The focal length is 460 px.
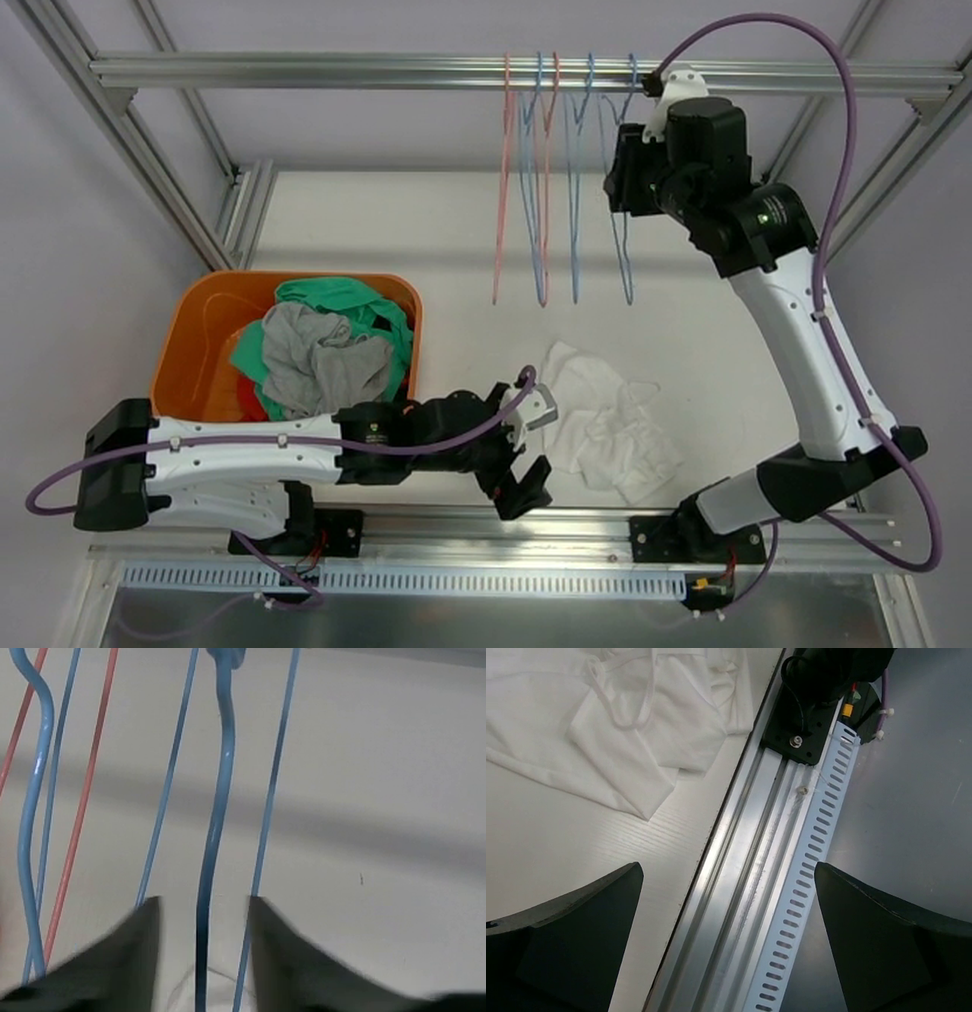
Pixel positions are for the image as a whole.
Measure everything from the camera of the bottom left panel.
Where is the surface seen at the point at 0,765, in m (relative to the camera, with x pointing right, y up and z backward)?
(-0.321, 0.086, -0.582)

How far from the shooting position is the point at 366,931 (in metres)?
0.51

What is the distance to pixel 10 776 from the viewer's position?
578 millimetres

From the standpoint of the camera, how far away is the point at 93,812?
0.56m

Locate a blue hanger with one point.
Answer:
(212,839)

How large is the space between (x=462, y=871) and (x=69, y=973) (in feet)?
1.71

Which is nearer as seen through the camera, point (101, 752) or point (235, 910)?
point (235, 910)

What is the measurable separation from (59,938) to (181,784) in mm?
236

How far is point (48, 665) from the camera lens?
628mm

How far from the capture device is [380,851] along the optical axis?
0.53 metres

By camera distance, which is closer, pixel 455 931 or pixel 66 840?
pixel 455 931

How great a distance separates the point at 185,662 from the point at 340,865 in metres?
0.34

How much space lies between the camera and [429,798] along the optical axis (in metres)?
0.55

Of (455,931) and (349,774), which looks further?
(349,774)

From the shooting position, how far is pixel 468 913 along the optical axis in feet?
1.67

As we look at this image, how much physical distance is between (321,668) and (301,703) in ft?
0.18

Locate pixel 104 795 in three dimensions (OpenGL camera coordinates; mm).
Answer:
(-175, 43, -565)

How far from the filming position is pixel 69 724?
595 mm
